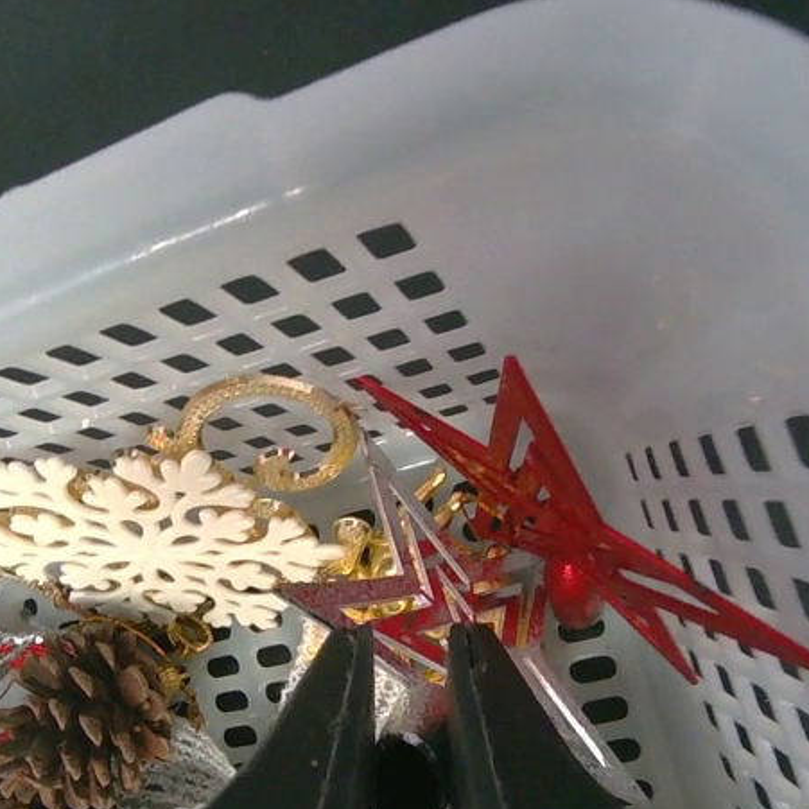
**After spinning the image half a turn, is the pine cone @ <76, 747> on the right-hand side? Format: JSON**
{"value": "yes"}

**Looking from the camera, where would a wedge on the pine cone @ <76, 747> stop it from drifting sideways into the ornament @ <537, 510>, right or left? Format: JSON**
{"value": "right"}

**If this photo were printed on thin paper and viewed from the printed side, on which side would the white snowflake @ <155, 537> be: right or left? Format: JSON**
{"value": "left"}

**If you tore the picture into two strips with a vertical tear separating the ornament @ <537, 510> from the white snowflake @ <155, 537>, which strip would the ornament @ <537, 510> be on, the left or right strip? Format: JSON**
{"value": "right"}

